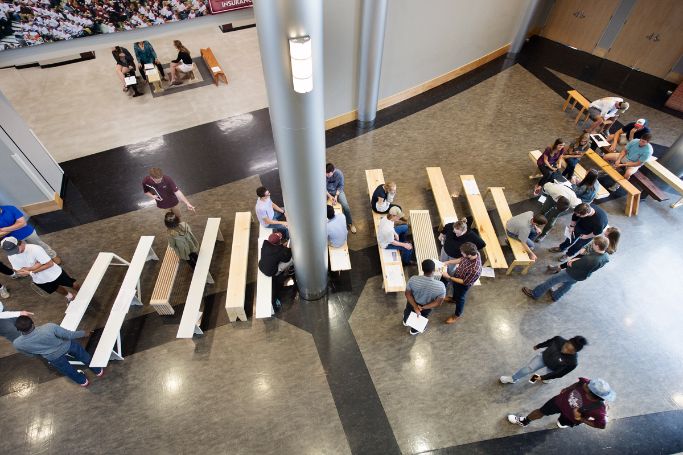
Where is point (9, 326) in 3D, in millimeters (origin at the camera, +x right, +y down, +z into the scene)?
(-4386, 1300, 4574)

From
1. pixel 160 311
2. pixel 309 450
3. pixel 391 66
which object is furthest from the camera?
pixel 391 66

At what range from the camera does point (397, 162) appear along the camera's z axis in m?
7.77

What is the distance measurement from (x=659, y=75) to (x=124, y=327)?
1495 centimetres

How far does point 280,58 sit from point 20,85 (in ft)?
39.5

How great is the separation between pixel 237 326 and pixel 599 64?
1314cm

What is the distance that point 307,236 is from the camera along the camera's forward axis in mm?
4348

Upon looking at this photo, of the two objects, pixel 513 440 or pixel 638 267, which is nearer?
pixel 513 440

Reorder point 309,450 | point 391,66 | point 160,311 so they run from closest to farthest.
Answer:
point 309,450, point 160,311, point 391,66

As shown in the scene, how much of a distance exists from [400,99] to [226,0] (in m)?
6.04

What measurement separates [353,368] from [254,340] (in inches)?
59.4

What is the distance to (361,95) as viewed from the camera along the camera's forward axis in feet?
26.8

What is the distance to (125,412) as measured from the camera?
4.47 meters

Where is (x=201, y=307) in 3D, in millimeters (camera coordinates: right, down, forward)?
(-2199, 1249, 5430)

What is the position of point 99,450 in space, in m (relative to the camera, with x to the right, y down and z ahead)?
(-2.93, 2.69, 4.19)

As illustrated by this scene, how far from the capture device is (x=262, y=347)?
16.4 ft

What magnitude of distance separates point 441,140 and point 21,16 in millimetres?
7498

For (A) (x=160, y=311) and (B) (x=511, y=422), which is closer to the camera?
(B) (x=511, y=422)

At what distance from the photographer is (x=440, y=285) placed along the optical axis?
4.31 metres

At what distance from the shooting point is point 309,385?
4.67 metres

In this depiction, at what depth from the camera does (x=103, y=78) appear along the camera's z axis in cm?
1043

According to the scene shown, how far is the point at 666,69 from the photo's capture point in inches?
397

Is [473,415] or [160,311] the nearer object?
[473,415]
